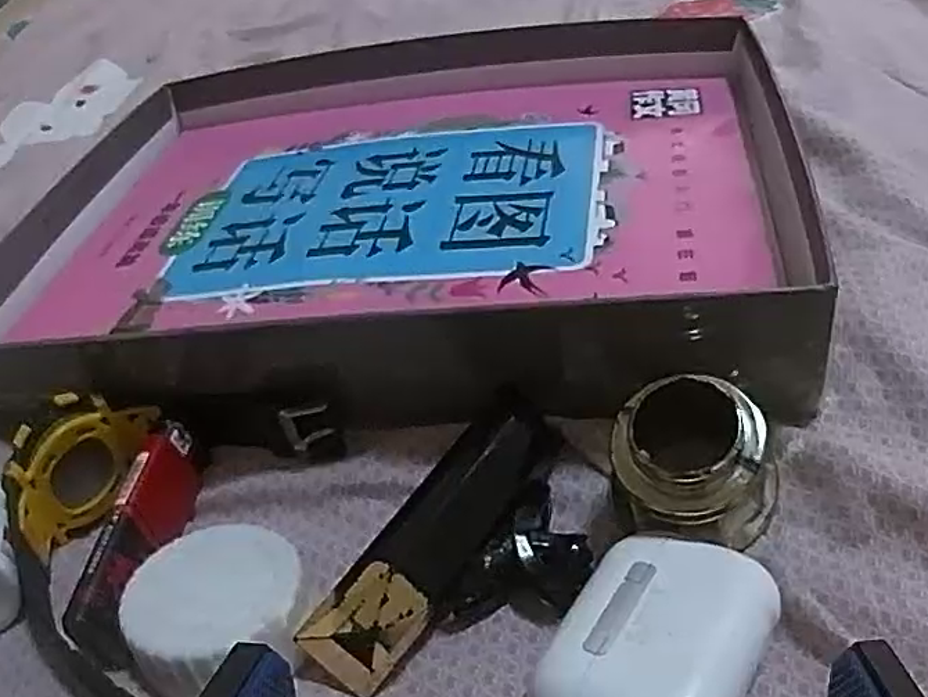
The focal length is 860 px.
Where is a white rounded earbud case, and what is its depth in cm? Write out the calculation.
Location: (655, 651)
Edge pixels: (566, 615), (747, 694)
Span in pixels = √((747 − 566)² + (694 − 615)²) = 197 px
Real span ≈ 4.2 cm
Depth = focal length × real span / span in pixels = 860 × 4.2 / 197 = 18.3 cm
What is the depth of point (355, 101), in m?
0.398
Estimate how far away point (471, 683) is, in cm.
18.9
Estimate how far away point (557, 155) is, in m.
0.334
